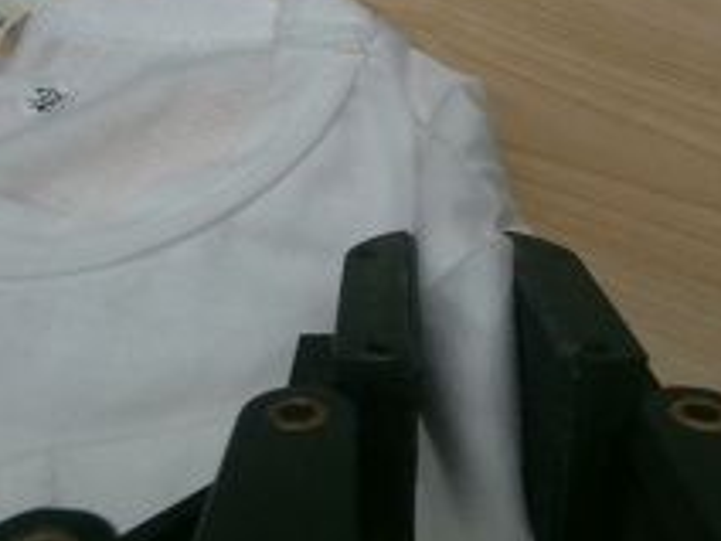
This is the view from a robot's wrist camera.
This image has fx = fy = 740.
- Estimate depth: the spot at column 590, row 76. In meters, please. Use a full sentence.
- From where the picture was taken, the spot at column 590, row 76 is about 0.133 m away.
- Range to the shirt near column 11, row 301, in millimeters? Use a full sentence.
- Seen from the camera, the shirt near column 11, row 301 lies at a depth of 100 mm.
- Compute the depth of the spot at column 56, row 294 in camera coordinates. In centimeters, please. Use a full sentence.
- In camera coordinates, the spot at column 56, row 294 has a depth of 10.0 cm.
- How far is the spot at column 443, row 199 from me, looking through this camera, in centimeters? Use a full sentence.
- The spot at column 443, row 199 is at a depth of 9.8 cm.
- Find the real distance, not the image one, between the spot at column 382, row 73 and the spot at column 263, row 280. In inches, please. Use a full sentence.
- The distance from the spot at column 382, row 73 to the spot at column 263, row 280 is 1.6 in.
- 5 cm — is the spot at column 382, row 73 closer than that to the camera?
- No
